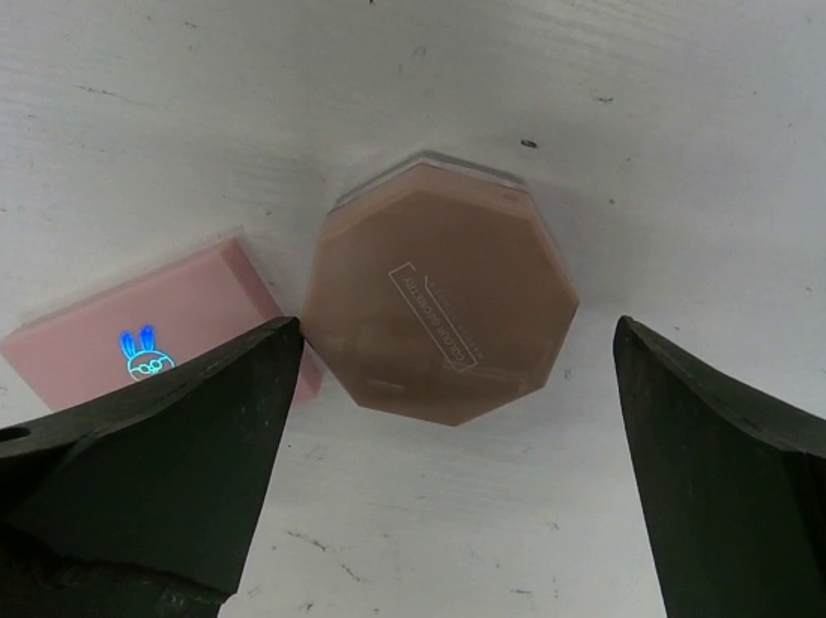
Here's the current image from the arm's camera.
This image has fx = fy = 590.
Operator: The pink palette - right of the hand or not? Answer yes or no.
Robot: No.
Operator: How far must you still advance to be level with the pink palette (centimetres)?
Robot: 0.9 cm.
